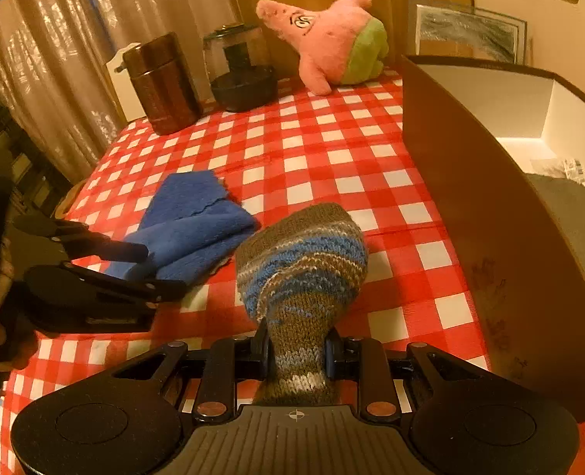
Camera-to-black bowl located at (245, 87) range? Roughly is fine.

Roughly 45 cm

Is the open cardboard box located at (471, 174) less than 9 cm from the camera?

No

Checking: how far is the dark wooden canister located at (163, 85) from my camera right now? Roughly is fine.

Roughly 44 cm

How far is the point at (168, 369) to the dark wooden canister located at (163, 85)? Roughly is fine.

Roughly 52 cm

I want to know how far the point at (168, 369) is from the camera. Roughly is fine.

Roughly 7 cm

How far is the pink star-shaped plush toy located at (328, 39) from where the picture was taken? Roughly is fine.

Roughly 39 cm

